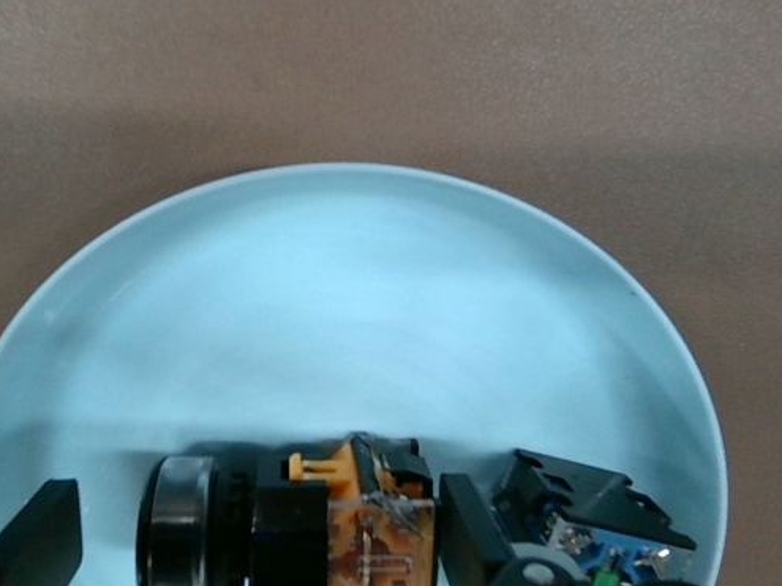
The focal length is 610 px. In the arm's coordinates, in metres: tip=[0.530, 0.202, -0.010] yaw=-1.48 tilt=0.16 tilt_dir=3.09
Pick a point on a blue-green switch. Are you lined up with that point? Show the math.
Blue-green switch: at (582, 529)
Going straight down, the gripper lands at: (263, 489)
Gap right in the image: about 0.074 m
Gap up in the image: about 0.007 m (measured in the arm's xy plane; from this camera angle, the point appears below the landing spot)
Image right, in the arm's axes = (cos(yaw), sin(yaw)) = (cos(-1.48), sin(-1.48)) = (0.091, -0.996)
Image up, in the arm's axes = (-sin(yaw), cos(yaw)) = (0.996, 0.091)
Move = gap right * image right + gap up * image up = 0.074 * (0.091, -0.996) + 0.007 * (0.996, 0.091) = (0.014, -0.073) m
New position = tip + move = (0.530, 0.202) + (0.014, -0.073) = (0.544, 0.129) m
Distance to move = sqrt(0.014^2 + (-0.073)^2) = 0.074 m
Lined up (within 0.02 m)? 0.074 >= 0.02, so no
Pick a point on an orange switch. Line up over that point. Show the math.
Orange switch: at (379, 555)
Going straight down, the gripper lands at: (263, 489)
Gap right in the image: about 0.028 m
Gap up in the image: about 0.003 m
Image right, in the arm's axes = (cos(yaw), sin(yaw)) = (cos(-1.48), sin(-1.48)) = (0.091, -0.996)
Image up, in the arm's axes = (-sin(yaw), cos(yaw)) = (0.996, 0.091)
Move = gap right * image right + gap up * image up = 0.028 * (0.091, -0.996) + 0.003 * (0.996, 0.091) = (0.006, -0.028) m
New position = tip + move = (0.530, 0.202) + (0.006, -0.028) = (0.536, 0.174) m
Distance to move = sqrt(0.006^2 + (-0.028)^2) = 0.029 m
Lined up before the move (within 0.02 m)? 0.029 >= 0.02, so no
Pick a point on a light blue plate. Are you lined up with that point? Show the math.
Light blue plate: at (346, 281)
Going straight down, the gripper lands at: (263, 489)
Gap right in the image: about 0.022 m
Gap up in the image: about 0.059 m
Image right, in the arm's axes = (cos(yaw), sin(yaw)) = (cos(-1.48), sin(-1.48)) = (0.091, -0.996)
Image up, in the arm's axes = (-sin(yaw), cos(yaw)) = (0.996, 0.091)
Move = gap right * image right + gap up * image up = 0.022 * (0.091, -0.996) + 0.059 * (0.996, 0.091) = (0.061, -0.017) m
New position = tip + move = (0.530, 0.202) + (0.061, -0.017) = (0.591, 0.185) m
Distance to move = sqrt(0.061^2 + (-0.017)^2) = 0.063 m
Lined up (within 0.02 m)? 0.063 >= 0.02, so no
